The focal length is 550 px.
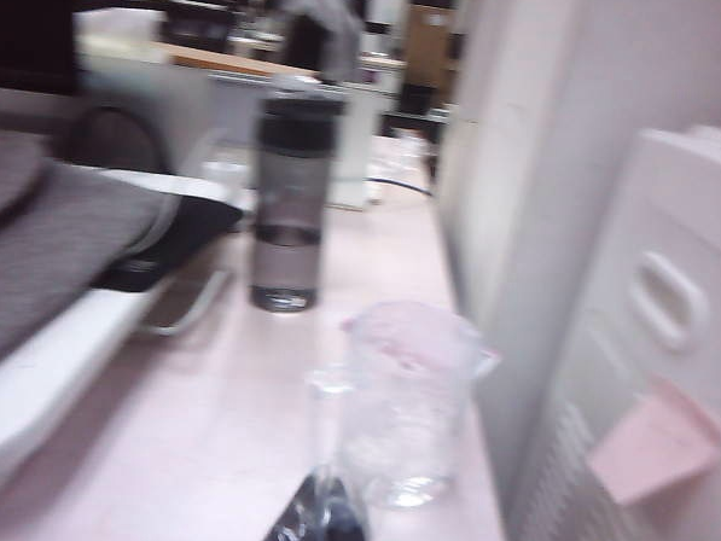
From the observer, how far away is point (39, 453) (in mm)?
327

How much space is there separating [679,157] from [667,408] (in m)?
0.160

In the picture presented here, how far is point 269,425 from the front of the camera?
1.210 ft

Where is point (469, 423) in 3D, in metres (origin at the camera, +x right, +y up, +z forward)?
(0.078, -0.110, 0.392)

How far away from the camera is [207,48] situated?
184.5 cm

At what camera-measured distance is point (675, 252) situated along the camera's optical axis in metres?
0.346

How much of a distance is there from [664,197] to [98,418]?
399mm

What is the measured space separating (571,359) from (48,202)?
1.529 feet

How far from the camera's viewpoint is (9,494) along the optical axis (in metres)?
0.298

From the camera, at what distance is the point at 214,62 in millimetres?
1012

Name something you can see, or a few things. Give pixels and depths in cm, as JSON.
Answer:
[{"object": "mug", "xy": [405, 400], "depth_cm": 29.7}, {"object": "pink note", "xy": [658, 444], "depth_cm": 31.1}]

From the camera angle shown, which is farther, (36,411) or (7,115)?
(7,115)

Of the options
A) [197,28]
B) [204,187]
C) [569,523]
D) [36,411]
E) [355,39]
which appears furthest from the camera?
[355,39]

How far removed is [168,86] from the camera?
0.738 metres

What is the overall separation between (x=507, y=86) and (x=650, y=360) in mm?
366

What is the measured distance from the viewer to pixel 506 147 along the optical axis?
1.865ft

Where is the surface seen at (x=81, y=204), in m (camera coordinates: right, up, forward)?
(-0.233, 0.055, 0.467)

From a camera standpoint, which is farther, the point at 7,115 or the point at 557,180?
the point at 7,115
